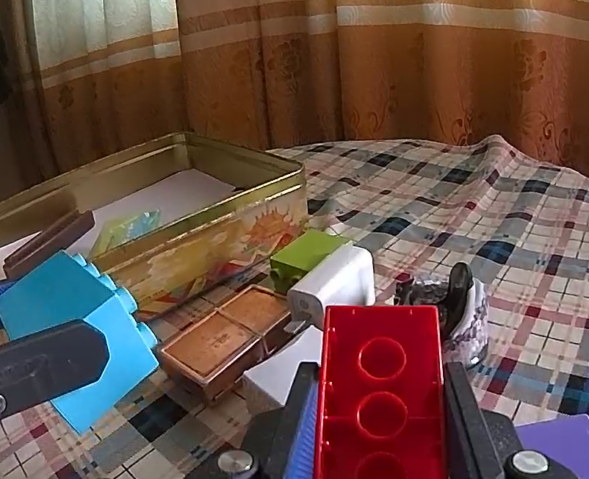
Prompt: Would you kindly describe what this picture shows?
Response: A gripper holds a red block above a cloth-covered surface with an open gold-coloured tin, blocks in several colours and other small items, in front of brownish-orange curtains.

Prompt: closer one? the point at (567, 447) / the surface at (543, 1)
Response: point at (567, 447)

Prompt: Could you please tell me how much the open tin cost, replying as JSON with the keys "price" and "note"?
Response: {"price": null, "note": "I'm sorry, but the price can't be told from the photo."}

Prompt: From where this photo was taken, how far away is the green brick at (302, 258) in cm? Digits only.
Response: 24.8

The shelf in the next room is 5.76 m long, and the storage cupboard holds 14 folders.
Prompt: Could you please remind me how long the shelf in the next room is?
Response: 5.76 m.

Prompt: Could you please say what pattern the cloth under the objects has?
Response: A plaid, checked pattern.

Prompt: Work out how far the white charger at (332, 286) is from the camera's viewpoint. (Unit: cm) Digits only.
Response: 21.4

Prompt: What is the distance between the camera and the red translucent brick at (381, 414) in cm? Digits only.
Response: 10.5

